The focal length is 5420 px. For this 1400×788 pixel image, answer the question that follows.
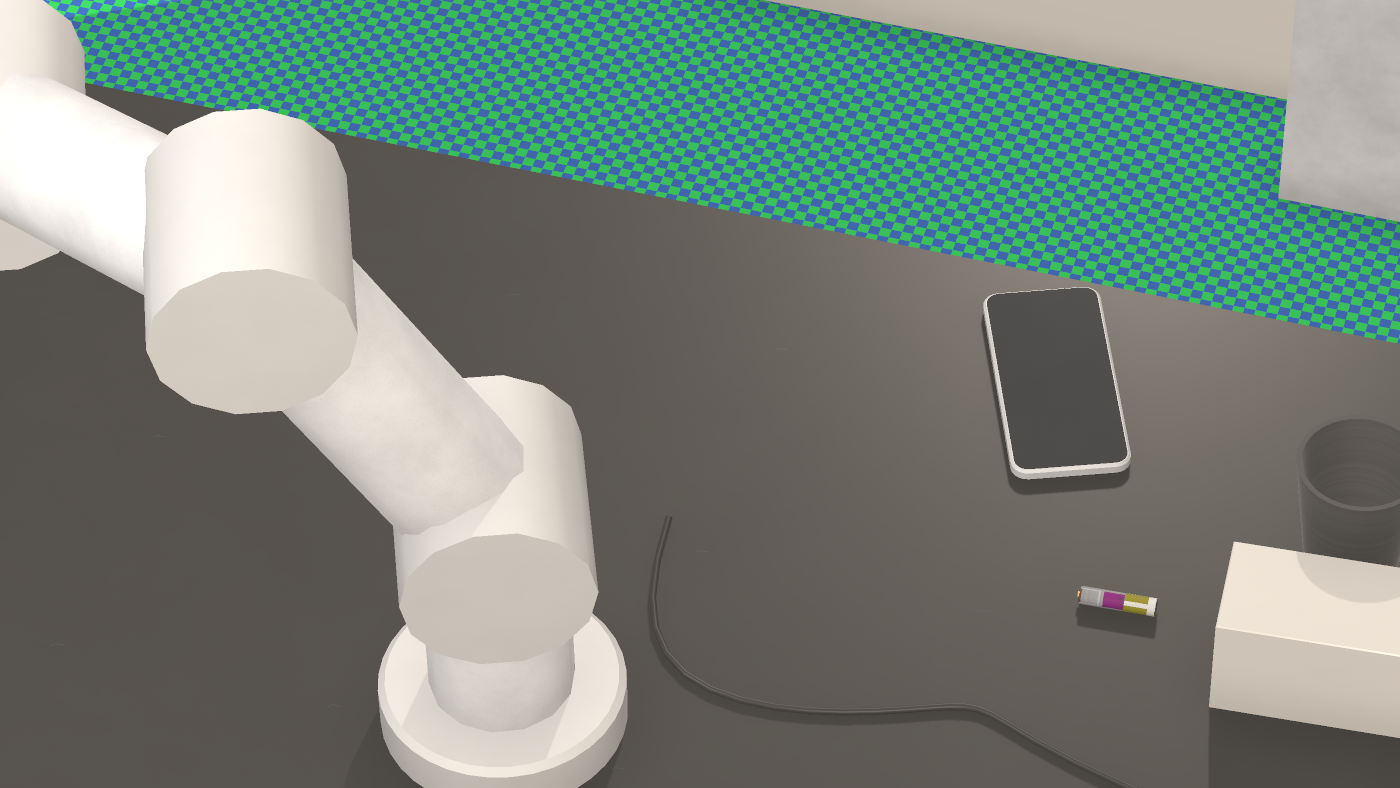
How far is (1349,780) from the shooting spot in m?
2.99

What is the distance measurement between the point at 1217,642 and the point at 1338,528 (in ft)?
0.32

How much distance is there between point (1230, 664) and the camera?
2.99 metres

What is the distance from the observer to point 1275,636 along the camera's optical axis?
296.8 cm

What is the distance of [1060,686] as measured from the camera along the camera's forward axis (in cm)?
303.6

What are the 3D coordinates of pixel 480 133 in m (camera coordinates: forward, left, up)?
(4.568, 0.185, 0.220)

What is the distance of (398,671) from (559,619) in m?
0.16

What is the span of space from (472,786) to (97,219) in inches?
15.78

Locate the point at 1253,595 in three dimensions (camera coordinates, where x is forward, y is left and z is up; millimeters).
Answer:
(2987, -305, -111)

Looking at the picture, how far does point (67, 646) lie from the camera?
3068 millimetres

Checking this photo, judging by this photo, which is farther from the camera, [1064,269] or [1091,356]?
[1064,269]

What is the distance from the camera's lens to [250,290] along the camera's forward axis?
2.68 m

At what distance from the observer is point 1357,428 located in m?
3.05

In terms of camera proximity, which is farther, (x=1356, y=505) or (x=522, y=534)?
(x=1356, y=505)

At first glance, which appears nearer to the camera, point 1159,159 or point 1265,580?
point 1265,580

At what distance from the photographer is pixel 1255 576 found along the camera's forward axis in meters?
3.00

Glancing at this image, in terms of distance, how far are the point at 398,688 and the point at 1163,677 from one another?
1.407 feet
